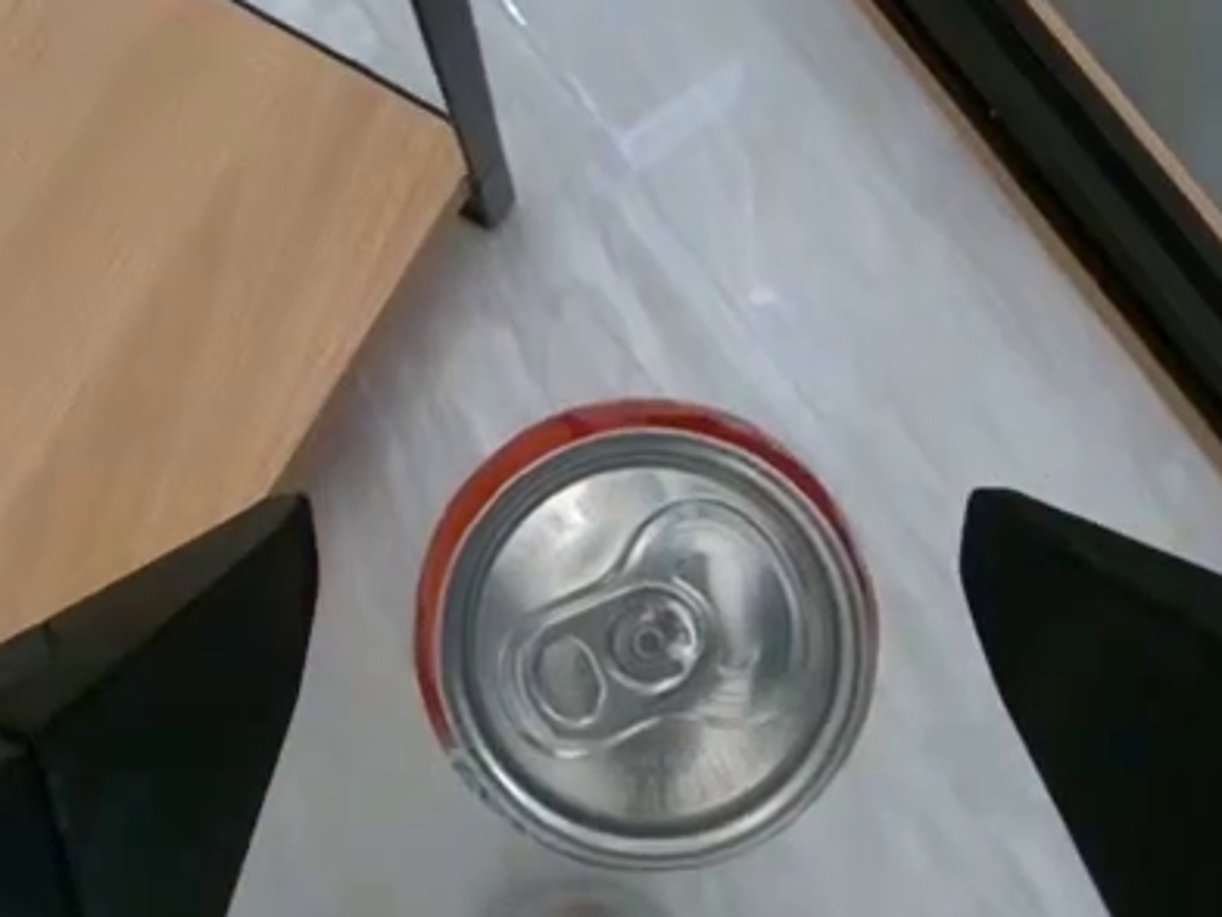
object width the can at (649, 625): 6.1 cm
